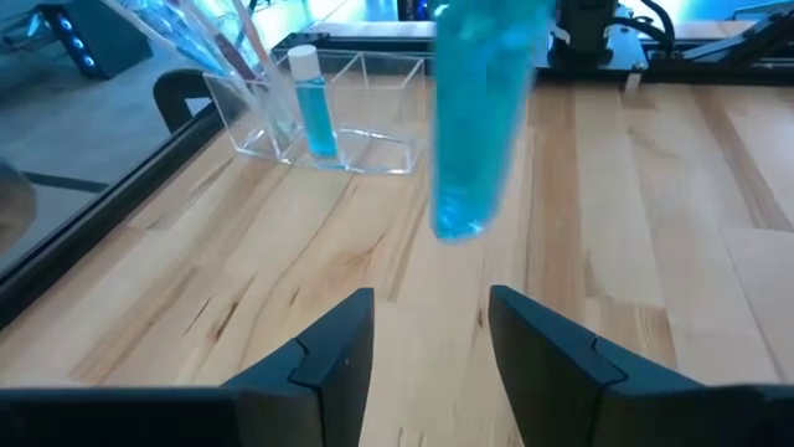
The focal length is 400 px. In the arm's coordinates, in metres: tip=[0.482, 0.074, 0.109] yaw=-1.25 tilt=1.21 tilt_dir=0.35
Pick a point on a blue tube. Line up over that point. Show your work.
Blue tube: at (489, 31)
Where the gripper would land: below the image
Error right in the image: about 0.017 m
Error up in the image: about 0.028 m
Image right, in the arm's axes = (cos(yaw), sin(yaw)) = (cos(-1.25), sin(-1.25)) = (0.315, -0.949)
Image up, in the arm's axes = (-sin(yaw), cos(yaw)) = (0.949, 0.315)
Move = error right * image right + error up * image up = 0.017 * (0.315, -0.949) + 0.028 * (0.949, 0.315) = (0.032, -0.007) m
Goal = tip + move = (0.482, 0.074) + (0.032, -0.007) = (0.514, 0.067) m
Length of the move = sqrt(0.032^2 + (-0.007)^2) = 0.033 m
Lined up already (within 0.02 m)? 0.033 >= 0.02, so no
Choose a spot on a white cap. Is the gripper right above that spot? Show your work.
White cap: at (304, 62)
Where the gripper would land: below the image
Error right in the image: about -0.087 m
Error up in the image: about 0.253 m
Image right, in the arm's axes = (cos(yaw), sin(yaw)) = (cos(-1.25), sin(-1.25)) = (0.315, -0.949)
Image up, in the arm's axes = (-sin(yaw), cos(yaw)) = (0.949, 0.315)
Move = error right * image right + error up * image up = -0.087 * (0.315, -0.949) + 0.253 * (0.949, 0.315) = (0.213, 0.162) m
Goal = tip + move = (0.482, 0.074) + (0.213, 0.162) = (0.695, 0.236) m
Length of the move = sqrt(0.213^2 + 0.162^2) = 0.268 m
Lined up (within 0.02 m)? 0.268 >= 0.02, so no
